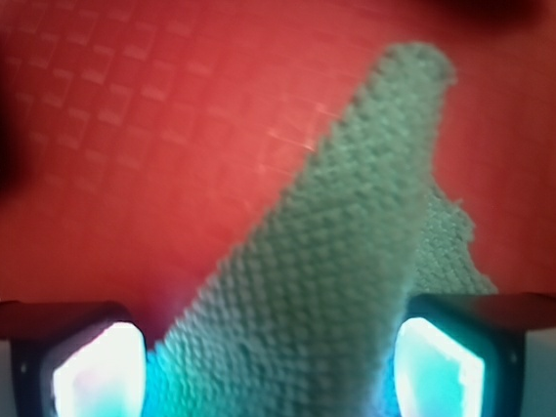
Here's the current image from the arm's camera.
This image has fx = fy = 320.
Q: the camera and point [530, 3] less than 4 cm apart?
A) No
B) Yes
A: A) No
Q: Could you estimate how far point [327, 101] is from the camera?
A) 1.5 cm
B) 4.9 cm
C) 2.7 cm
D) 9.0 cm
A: D) 9.0 cm
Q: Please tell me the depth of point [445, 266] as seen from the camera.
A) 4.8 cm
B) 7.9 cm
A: B) 7.9 cm
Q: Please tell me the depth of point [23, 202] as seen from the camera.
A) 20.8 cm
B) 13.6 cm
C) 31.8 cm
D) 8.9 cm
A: D) 8.9 cm
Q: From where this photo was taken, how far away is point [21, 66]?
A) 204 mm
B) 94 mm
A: B) 94 mm
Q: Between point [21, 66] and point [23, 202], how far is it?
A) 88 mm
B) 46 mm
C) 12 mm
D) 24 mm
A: B) 46 mm
